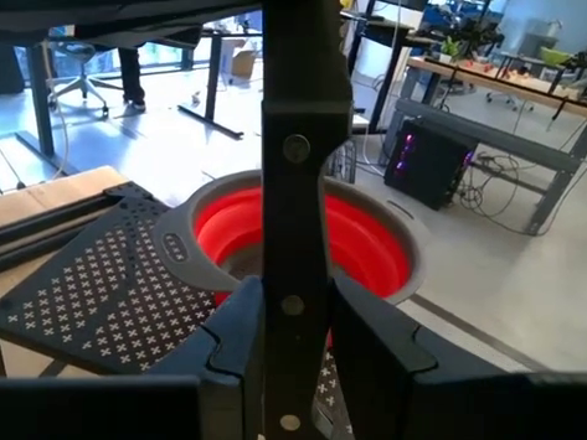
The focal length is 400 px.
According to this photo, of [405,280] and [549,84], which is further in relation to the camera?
[549,84]

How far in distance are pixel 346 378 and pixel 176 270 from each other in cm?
19.4

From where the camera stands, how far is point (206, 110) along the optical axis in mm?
3380

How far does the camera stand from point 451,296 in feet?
6.802

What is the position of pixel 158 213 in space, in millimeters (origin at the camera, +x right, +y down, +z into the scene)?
(-155, -7, 449)

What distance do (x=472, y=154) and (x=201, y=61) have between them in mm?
2733

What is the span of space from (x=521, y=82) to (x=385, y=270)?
2824 mm

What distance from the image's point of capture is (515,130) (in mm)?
3206

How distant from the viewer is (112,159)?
255.8 cm

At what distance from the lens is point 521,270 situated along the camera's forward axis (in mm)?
2417

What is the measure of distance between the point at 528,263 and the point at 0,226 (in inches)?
105.67

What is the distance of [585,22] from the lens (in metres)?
3.583

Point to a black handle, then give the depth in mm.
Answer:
[291, 184], 90 mm

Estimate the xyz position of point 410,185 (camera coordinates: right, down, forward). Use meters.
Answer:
(0.828, -0.248, 2.946)

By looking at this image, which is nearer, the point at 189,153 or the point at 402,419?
the point at 402,419

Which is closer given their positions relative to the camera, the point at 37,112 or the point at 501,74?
the point at 37,112

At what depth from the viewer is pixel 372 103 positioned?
3.778 metres

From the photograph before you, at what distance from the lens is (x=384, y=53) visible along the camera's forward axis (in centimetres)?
366.7
